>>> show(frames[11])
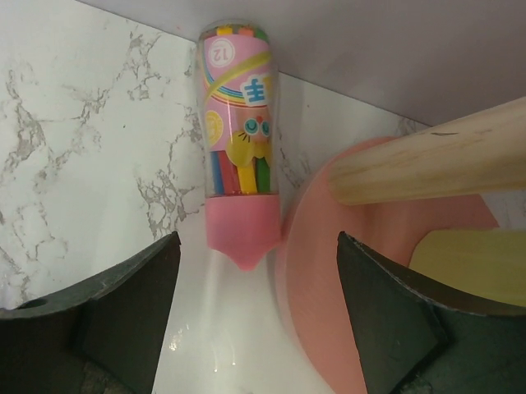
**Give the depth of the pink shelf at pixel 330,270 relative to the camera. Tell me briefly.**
Somewhere near 192 mm.

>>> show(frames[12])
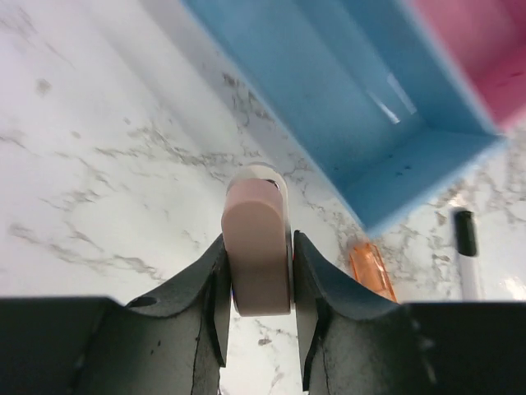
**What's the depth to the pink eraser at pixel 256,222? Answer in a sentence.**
The depth is 114 mm.

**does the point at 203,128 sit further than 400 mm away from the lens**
no

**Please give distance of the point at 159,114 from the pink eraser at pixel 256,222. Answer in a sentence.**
My estimate is 145 mm.

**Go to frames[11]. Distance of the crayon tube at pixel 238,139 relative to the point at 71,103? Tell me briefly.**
Just about 98 mm.

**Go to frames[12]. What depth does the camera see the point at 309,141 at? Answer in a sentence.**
It's roughly 217 mm from the lens.

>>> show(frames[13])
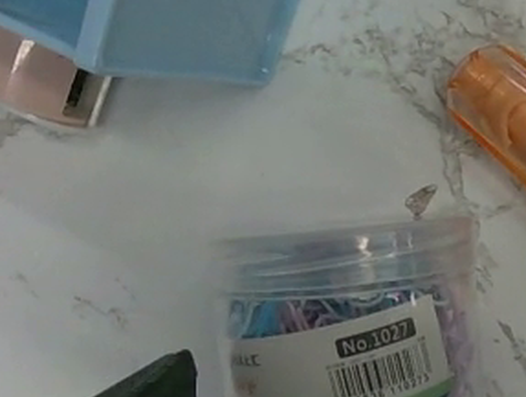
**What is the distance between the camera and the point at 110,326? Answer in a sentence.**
The camera is 219 mm from the point at 110,326.

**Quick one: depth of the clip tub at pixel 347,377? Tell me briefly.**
Roughly 134 mm from the viewpoint.

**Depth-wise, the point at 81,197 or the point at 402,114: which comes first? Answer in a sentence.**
The point at 402,114 is in front.

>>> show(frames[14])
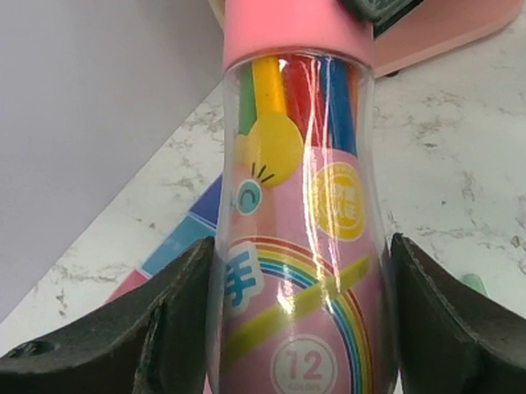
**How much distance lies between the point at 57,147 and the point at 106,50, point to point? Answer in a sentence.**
I'd say 127 mm.

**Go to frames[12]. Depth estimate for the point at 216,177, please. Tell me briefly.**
230 mm, roughly.

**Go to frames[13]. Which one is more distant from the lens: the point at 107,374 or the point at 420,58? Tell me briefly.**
Looks like the point at 107,374.

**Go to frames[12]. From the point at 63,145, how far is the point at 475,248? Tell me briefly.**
Straight line: 304 mm.

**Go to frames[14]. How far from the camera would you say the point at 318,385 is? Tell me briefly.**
Close to 108 mm.

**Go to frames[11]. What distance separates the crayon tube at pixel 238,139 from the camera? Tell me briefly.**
Roughly 168 mm from the viewpoint.

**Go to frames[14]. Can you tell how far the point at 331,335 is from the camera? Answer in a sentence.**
That's 110 mm.

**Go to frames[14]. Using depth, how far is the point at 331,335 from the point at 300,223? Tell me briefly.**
Just about 25 mm.

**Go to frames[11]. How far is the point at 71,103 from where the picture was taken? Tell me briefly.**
179 mm, roughly.

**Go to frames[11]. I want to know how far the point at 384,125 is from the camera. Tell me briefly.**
Depth: 255 mm.

